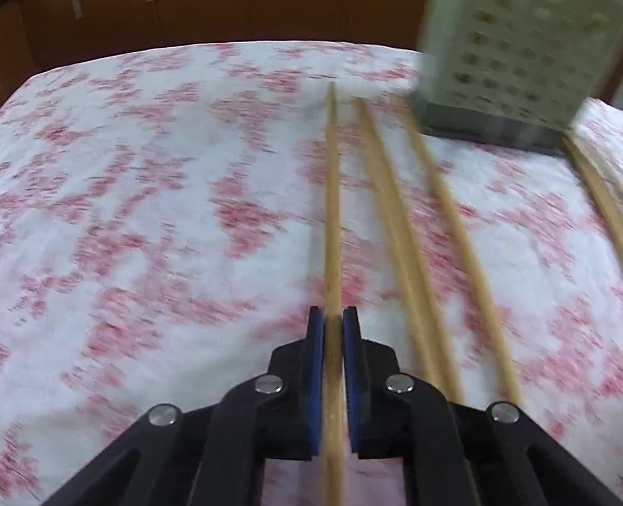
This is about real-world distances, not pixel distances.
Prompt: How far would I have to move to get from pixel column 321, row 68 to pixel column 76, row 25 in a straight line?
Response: Close to 149.4cm.

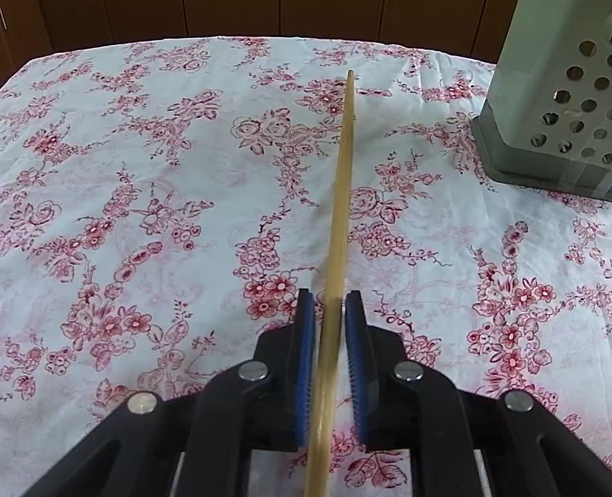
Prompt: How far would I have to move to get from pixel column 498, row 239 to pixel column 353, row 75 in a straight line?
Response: Close to 14.4cm.

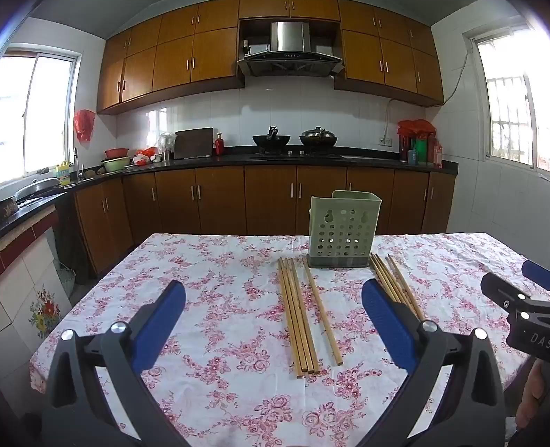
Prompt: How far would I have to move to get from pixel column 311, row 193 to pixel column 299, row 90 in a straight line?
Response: Close to 106.4cm.

